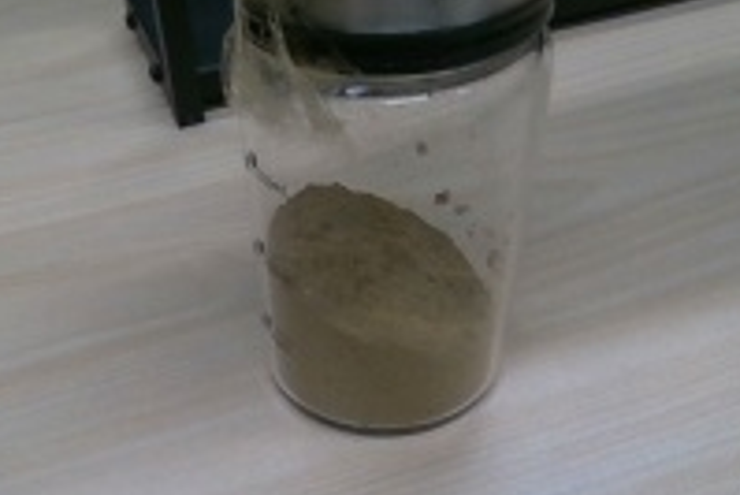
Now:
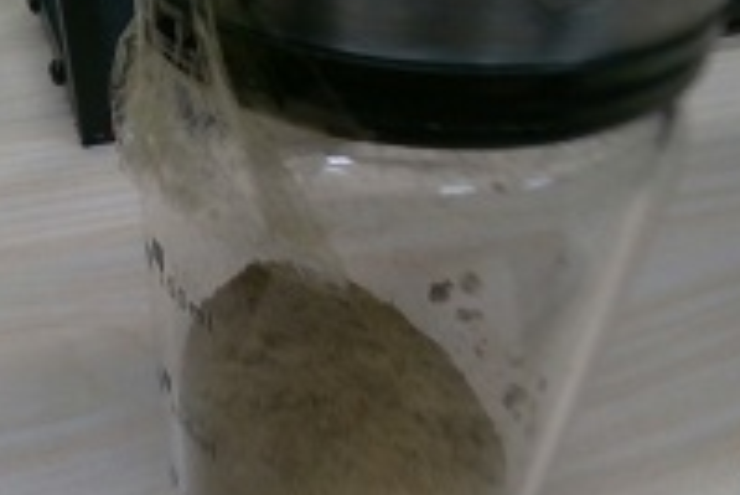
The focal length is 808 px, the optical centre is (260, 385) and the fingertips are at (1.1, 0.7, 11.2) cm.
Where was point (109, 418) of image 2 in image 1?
[217, 307]
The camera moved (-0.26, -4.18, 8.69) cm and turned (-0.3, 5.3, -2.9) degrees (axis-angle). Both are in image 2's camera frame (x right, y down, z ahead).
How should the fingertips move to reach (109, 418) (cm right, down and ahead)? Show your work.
In image 1: (217, 307)
Lens distortion: small
Corrected for the turn = (217, 307) rotated by (0.3, -5.3, 2.9) degrees = (146, 298)
Disparity in y = 298 − 418 = -120 px
Pixels from centre = 298 − 385 = -87 px
Depth = (focal length × move down − pixels from centre × move ahead) / disparity = (808 × (-4.18) − (-87) × 8.69) / (-120) = (-3377.44 − (-756.03)) / (-120) = -2621.41 / (-120) = 21.8 cm
Right of the camera = (x − centre x) × depth / focal length = (109 − 260) × 21.8 / 808 = -4.1 cm
Down from the camera = (y − centre y) × depth / focal length = (418 − 385) × 21.8 / 808 = 0.9 cm
From the fingertips = (right, down, depth) − fingertips = (-4.1, 0.9, 21.8) − (1.1, 0.7, 11.2) = (-5.2, 0.2, 10.6) cm
Is that point where the fingertips would close? no
